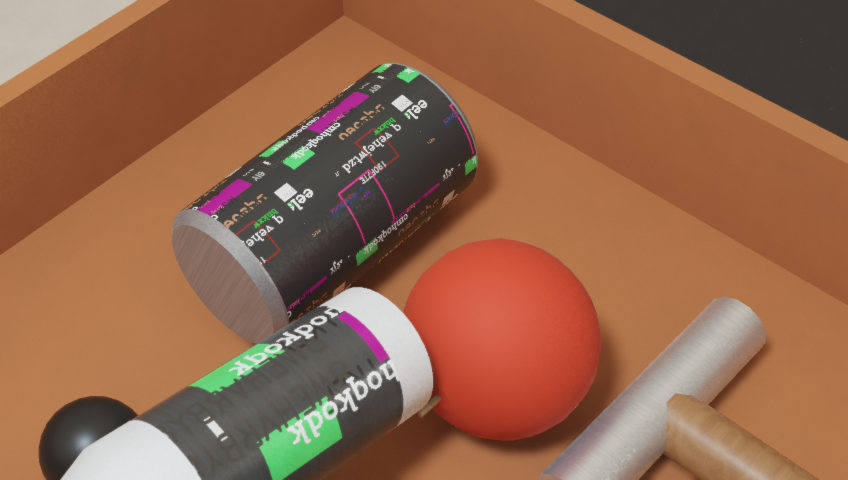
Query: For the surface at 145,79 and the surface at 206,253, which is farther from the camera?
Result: The surface at 145,79
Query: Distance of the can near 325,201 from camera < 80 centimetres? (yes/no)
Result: Yes
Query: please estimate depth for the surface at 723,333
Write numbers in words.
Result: Fifty-one centimetres
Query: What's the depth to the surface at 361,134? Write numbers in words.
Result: Fifty-three centimetres
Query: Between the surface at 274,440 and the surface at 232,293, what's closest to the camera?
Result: The surface at 274,440
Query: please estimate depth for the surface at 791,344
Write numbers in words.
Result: Fifty-four centimetres
